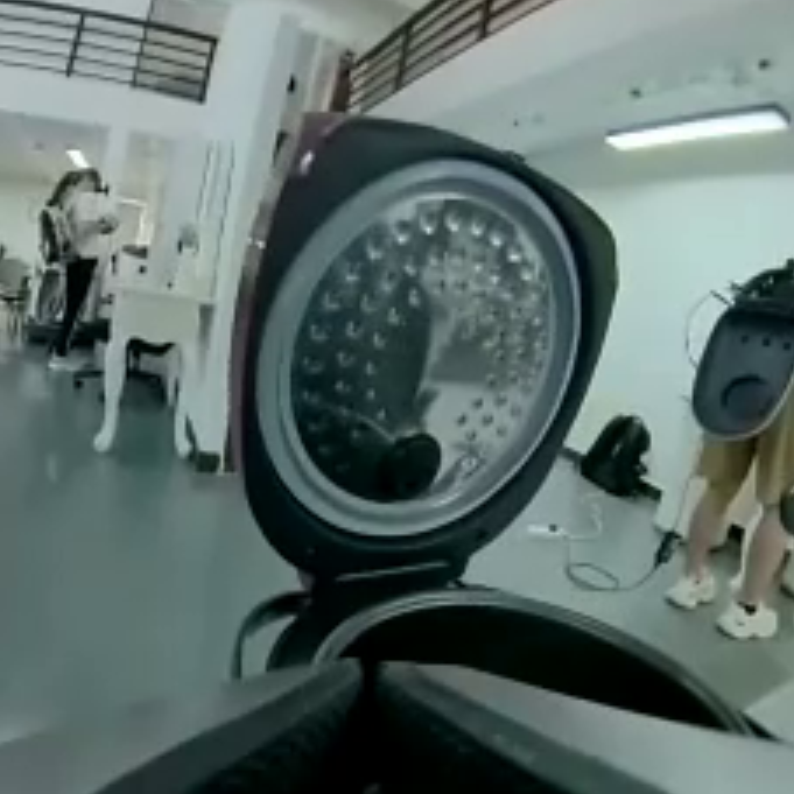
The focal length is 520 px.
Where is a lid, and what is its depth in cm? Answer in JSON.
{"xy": [424, 348], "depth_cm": 30.6}
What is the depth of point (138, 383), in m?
3.50
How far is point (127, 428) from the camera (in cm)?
272.6
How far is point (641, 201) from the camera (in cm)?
329.6
